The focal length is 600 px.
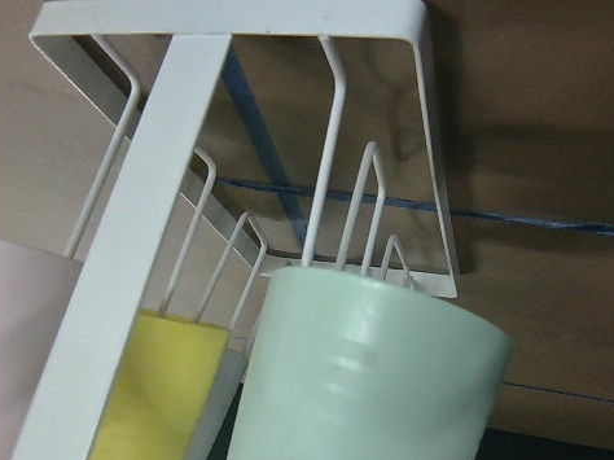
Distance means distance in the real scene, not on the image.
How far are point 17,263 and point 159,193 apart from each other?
2.14 inches

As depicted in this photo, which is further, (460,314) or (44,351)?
(44,351)

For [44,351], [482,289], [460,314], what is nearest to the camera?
[460,314]

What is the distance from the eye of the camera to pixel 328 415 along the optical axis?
5.69 inches

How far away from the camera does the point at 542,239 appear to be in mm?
294

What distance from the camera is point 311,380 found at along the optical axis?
14.8cm

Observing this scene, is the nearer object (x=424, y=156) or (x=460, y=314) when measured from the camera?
(x=460, y=314)

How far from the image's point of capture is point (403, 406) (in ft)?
0.470

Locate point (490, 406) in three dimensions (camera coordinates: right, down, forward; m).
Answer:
(0.050, 0.048, 0.160)

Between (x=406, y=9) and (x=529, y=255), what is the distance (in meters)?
0.189

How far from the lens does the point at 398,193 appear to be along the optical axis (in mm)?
283

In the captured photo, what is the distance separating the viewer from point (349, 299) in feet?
0.491

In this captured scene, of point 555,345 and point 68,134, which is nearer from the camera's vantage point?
point 68,134

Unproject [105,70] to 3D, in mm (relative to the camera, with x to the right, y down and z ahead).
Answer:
(-79, -63, 242)

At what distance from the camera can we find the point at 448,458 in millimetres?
147

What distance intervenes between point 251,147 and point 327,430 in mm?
158

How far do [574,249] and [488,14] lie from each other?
167 millimetres

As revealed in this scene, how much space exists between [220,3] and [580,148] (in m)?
0.136

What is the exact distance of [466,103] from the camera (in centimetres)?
20.8

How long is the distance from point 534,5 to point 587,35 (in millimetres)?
19

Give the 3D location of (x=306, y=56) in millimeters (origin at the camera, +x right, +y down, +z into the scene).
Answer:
(0, -59, 206)

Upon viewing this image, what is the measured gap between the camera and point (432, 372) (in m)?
0.145

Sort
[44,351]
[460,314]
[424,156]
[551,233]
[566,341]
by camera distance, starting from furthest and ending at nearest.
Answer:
[566,341], [551,233], [424,156], [44,351], [460,314]
